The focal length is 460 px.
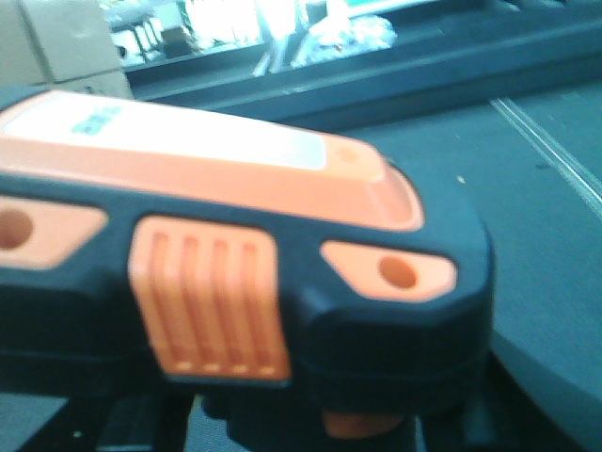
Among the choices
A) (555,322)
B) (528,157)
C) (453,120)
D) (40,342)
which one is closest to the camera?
(40,342)

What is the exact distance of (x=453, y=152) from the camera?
0.59 meters

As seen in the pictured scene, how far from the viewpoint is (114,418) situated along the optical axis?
0.08m

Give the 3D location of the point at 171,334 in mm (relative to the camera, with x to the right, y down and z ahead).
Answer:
(-17, 16, 62)

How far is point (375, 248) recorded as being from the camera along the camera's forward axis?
0.07m

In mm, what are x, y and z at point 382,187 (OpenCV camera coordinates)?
(14, -4, 76)

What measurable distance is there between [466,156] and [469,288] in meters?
0.55

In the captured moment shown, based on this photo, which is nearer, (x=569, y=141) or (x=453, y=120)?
(x=569, y=141)

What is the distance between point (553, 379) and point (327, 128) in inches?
26.46

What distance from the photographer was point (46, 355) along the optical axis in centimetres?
6.0

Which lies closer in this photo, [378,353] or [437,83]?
[378,353]

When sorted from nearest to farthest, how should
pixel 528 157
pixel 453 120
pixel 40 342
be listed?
pixel 40 342, pixel 528 157, pixel 453 120

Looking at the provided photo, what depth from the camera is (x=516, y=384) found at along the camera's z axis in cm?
7.4

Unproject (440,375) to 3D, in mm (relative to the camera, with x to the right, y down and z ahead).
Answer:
(19, 22, 64)

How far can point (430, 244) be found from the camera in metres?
0.07

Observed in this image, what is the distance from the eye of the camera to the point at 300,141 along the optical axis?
0.09m

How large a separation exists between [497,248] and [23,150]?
420 mm

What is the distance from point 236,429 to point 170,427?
1.2 centimetres

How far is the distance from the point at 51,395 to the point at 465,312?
0.06 metres

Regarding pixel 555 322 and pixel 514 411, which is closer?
pixel 514 411

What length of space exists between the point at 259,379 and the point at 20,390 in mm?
33

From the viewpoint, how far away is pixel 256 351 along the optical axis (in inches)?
2.51

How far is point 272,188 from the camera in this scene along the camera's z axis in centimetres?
7.0
